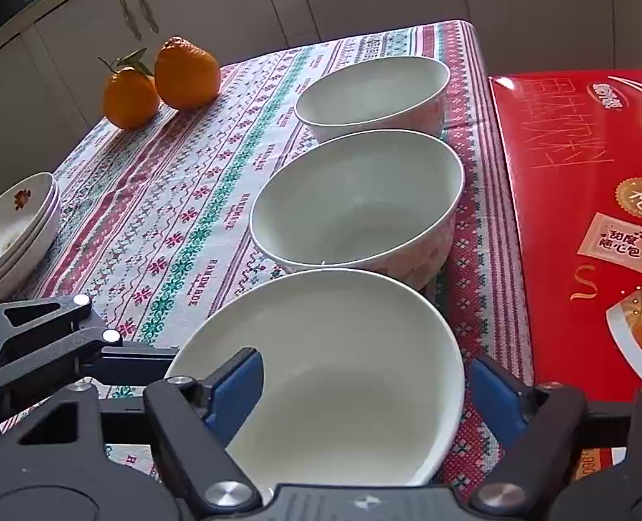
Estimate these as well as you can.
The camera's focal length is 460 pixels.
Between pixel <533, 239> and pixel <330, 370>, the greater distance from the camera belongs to pixel <533, 239>.
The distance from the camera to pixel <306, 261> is 256 millimetres.
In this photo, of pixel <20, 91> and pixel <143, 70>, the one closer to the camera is pixel <143, 70>.
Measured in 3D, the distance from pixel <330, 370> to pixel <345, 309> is 24 millimetres.
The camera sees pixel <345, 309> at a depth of 170 millimetres.
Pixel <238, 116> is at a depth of 478 millimetres.
